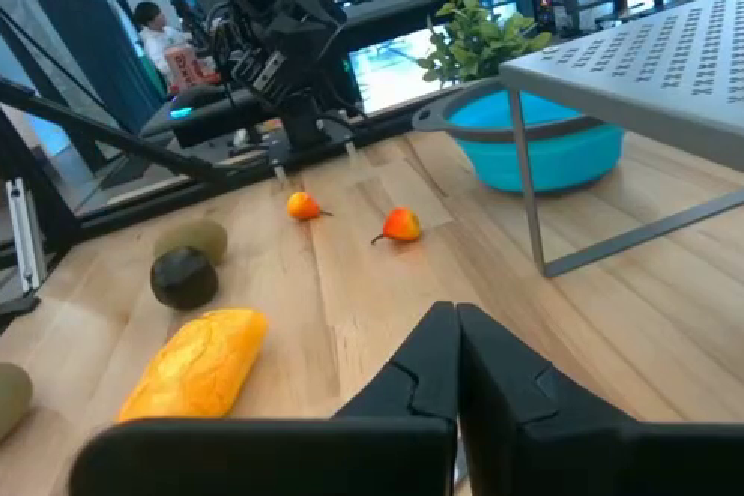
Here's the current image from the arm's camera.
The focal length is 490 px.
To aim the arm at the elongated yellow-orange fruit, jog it 14cm to the left and 12cm down.
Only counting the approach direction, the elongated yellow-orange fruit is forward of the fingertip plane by 15cm.
